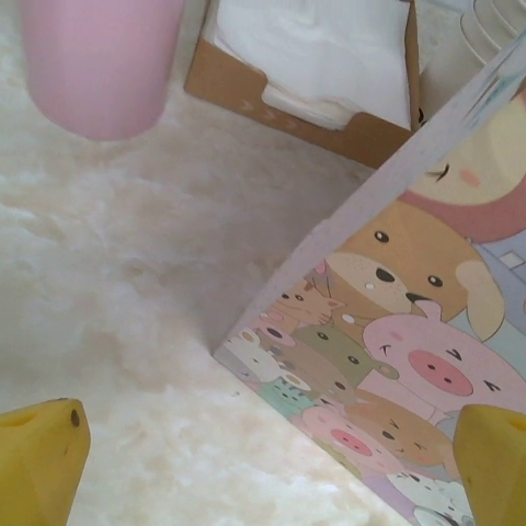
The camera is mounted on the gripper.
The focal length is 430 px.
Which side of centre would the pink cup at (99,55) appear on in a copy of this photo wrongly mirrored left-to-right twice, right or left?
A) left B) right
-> A
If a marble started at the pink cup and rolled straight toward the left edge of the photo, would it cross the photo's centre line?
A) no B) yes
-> A
